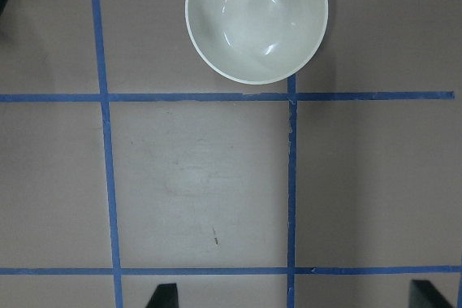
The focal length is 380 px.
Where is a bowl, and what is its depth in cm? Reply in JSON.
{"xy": [256, 10], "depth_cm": 46.5}
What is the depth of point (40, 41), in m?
0.471
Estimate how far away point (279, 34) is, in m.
0.471
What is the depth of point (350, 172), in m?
0.512
